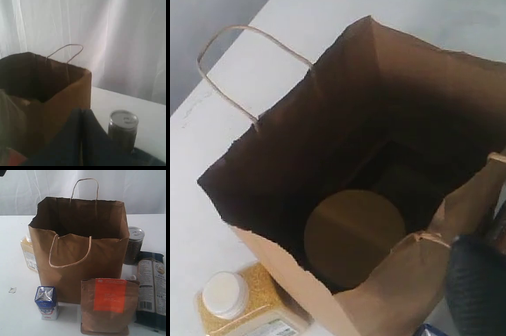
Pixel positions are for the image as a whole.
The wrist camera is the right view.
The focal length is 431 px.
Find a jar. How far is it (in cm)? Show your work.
Position in the image: (356, 238)
Edge pixels: (316, 270), (382, 197)
Span in pixels = sqrt((382 - 316)^2 + (270 - 197)^2) = 98 px
Real span: about 9.2 cm
Depth = focal length * real span / span in pixels = 431 * 9.2 / 98 = 40.5 cm
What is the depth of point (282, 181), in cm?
42.4
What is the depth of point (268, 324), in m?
0.442
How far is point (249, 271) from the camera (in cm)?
44.2
